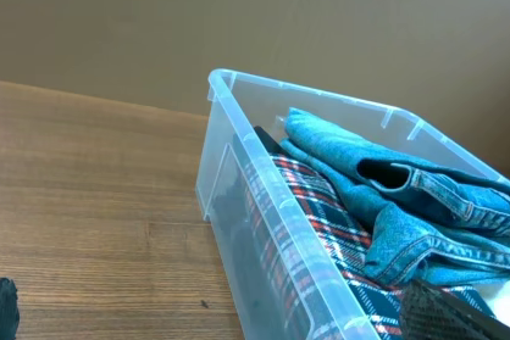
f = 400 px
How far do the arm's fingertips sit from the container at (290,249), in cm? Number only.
13.1
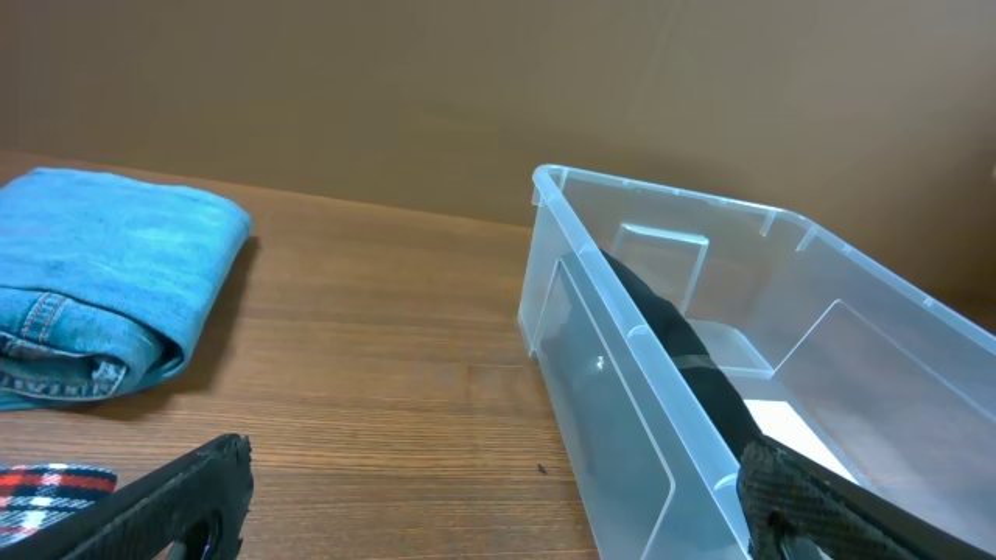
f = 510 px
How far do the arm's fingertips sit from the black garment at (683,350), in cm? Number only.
26.6
